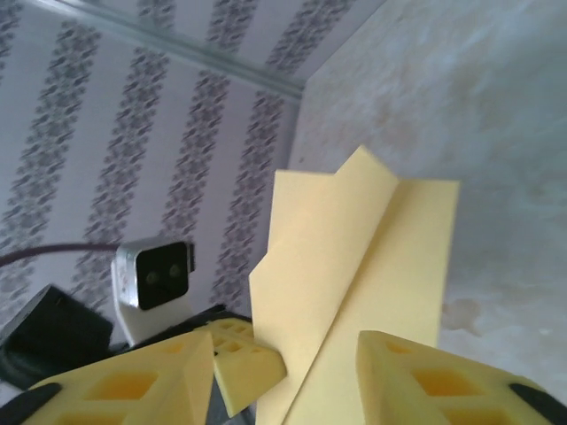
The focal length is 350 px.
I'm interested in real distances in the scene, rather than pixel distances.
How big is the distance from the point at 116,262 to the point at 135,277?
2.0cm

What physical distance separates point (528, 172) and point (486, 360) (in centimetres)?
13.9

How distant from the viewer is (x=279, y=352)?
0.617ft

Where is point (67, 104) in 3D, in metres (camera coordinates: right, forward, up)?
(-0.388, 0.618, 0.202)

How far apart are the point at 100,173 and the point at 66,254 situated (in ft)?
0.525

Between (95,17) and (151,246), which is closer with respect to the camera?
(151,246)

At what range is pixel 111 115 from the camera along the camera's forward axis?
0.644m

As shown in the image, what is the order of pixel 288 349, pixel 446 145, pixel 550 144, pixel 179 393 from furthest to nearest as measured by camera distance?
pixel 446 145 > pixel 550 144 > pixel 288 349 > pixel 179 393

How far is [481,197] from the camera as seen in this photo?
28.2 centimetres

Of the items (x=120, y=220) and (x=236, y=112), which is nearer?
(x=120, y=220)

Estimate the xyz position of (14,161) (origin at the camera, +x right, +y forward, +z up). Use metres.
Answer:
(-0.463, 0.592, 0.094)

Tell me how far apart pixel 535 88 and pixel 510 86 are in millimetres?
23

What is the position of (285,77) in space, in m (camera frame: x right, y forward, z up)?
(0.004, 0.762, 0.305)

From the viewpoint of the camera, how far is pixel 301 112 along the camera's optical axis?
76.2cm

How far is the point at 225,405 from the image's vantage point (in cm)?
16.9

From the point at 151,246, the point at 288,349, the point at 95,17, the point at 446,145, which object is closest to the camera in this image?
the point at 288,349

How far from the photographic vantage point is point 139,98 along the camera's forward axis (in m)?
0.662

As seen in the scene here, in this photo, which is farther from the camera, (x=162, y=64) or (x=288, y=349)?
(x=162, y=64)

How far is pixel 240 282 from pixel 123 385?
69.0 cm

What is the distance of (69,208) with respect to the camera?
2.049 ft

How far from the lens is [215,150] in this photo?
723 millimetres

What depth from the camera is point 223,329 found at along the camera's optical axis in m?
0.219

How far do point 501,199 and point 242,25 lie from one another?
55.5 centimetres
